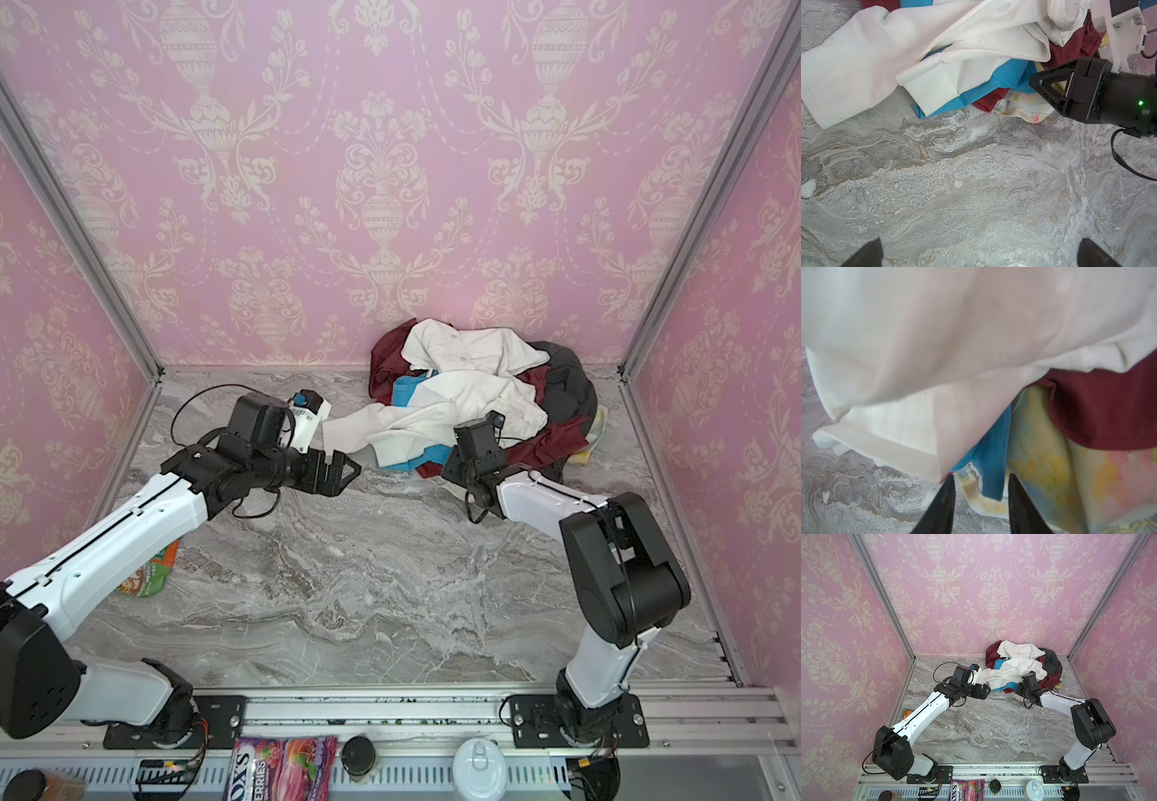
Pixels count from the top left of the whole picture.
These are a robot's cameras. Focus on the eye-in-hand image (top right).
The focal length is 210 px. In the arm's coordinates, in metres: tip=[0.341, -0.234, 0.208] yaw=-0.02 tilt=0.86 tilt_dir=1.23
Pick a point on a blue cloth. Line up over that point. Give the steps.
Blue cloth: at (1006, 78)
Where the gripper would land: (924, 225)
Offset right in the picture ≈ 0.091 m
Offset up in the picture ≈ 0.183 m
Picture right, in the arm's axes = (cos(yaw), sin(yaw)) = (cos(-0.02), sin(-0.02)) = (1.000, -0.020)
Picture up, in the arm's axes = (-sin(yaw), cos(yaw)) = (0.020, 1.000)
Move = offset right × picture right + offset up × picture up = 0.091 × (1.000, -0.020) + 0.183 × (0.020, 1.000) = (0.095, 0.181) m
Target = tip + move = (0.341, -0.234) + (0.095, 0.181) = (0.436, -0.053) m
Distance to move = √(0.095² + 0.181²) = 0.204 m
Lined up before moving (within 0.02 m)? 0.204 ≥ 0.02, so no
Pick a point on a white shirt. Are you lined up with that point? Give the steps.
White shirt: at (975, 23)
Where the gripper would land: (924, 225)
Offset right in the picture ≈ 0.031 m
Offset up in the picture ≈ 0.223 m
Picture right, in the arm's axes = (cos(yaw), sin(yaw)) = (cos(-0.02), sin(-0.02)) = (1.000, -0.020)
Picture up, in the arm's axes = (-sin(yaw), cos(yaw)) = (0.020, 1.000)
Move = offset right × picture right + offset up × picture up = 0.031 × (1.000, -0.020) + 0.223 × (0.020, 1.000) = (0.035, 0.222) m
Target = tip + move = (0.341, -0.234) + (0.035, 0.222) = (0.376, -0.012) m
Distance to move = √(0.035² + 0.222²) = 0.225 m
Lined up (within 0.02 m)? 0.225 ≥ 0.02, so no
